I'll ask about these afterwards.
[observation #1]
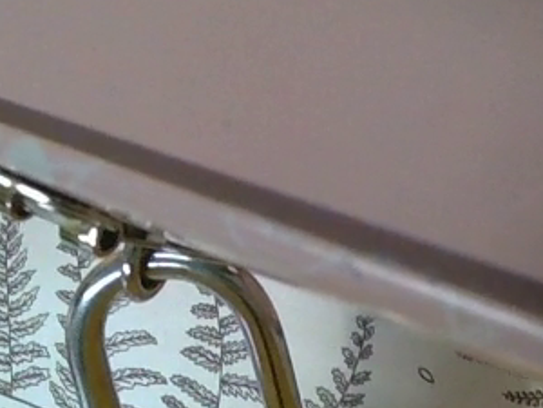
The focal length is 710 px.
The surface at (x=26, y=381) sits 15.4 cm from the camera.
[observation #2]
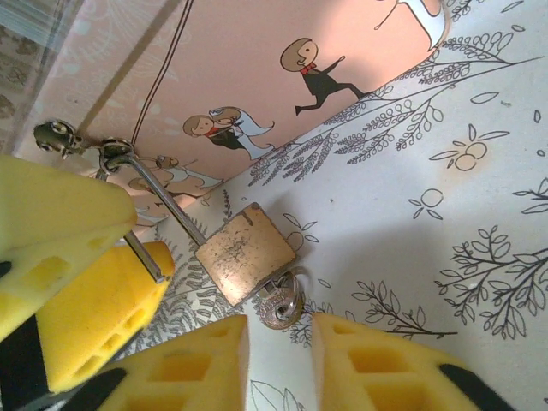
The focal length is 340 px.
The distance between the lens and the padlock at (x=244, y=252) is 11.6 cm.
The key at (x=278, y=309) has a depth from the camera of 12.1 cm.
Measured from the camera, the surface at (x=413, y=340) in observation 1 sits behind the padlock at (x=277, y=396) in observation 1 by 3.5 cm.
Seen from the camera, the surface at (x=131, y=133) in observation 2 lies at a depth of 13.0 cm.
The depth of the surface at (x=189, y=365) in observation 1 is 13.6 cm.
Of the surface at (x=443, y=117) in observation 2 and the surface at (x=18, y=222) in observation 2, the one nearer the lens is the surface at (x=18, y=222) in observation 2.
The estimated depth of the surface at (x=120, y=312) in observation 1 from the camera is 14.6 cm.
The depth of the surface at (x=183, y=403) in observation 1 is 13.5 cm.
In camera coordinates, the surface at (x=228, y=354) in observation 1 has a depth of 13.3 cm.
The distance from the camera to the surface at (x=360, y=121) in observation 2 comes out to 12.0 cm.
